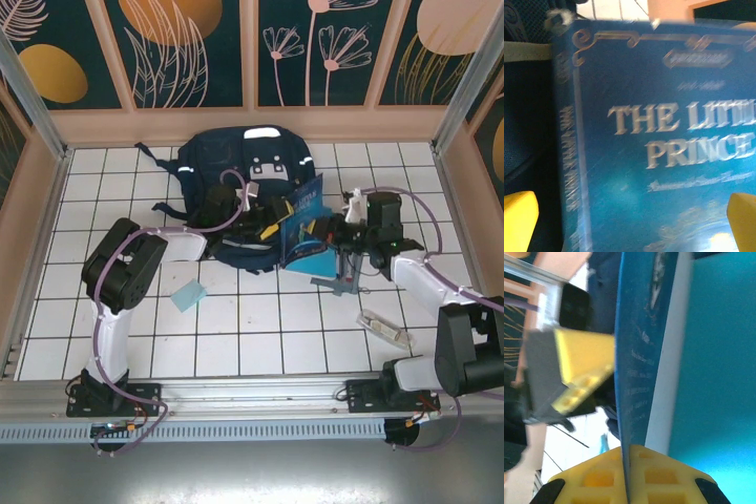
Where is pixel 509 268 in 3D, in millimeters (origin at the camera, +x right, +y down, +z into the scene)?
(-411, -375, 695)

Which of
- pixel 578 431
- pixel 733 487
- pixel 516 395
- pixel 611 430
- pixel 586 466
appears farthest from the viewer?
pixel 578 431

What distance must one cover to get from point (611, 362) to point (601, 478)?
71mm

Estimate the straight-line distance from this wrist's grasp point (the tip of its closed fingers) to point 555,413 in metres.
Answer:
0.071

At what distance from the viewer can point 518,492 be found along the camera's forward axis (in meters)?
0.723

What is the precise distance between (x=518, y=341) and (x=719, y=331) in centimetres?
72.4

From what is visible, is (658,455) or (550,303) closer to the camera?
(658,455)

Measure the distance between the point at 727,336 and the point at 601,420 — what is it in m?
0.298

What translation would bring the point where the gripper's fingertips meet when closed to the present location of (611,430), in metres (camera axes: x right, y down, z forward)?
(-0.025, 0.037, 0.189)

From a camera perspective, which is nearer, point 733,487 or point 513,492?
point 733,487

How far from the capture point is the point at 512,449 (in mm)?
236

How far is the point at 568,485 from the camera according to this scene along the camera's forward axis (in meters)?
0.059

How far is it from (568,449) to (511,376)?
0.374m

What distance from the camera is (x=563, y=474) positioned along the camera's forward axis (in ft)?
0.213

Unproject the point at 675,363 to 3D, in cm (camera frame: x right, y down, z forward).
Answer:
(4.4, -1.5, 20.4)

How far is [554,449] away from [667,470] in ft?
2.099

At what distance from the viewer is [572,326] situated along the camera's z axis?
0.208 meters

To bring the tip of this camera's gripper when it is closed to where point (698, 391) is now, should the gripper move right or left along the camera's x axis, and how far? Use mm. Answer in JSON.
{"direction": "right", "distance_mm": 67}

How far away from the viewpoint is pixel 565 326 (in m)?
0.202

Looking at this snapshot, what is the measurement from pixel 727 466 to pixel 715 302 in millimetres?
150

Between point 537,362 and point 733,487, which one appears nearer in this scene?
point 537,362

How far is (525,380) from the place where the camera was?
0.481ft

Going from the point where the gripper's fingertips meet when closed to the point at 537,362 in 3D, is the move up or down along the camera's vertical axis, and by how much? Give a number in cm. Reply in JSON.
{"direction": "up", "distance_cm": 4.6}

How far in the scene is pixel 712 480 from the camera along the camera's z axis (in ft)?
0.205

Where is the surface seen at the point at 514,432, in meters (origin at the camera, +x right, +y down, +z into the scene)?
(-0.137, 0.065, 0.239)

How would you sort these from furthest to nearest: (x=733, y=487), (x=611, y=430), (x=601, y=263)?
1. (x=601, y=263)
2. (x=611, y=430)
3. (x=733, y=487)

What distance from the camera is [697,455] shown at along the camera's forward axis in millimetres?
197
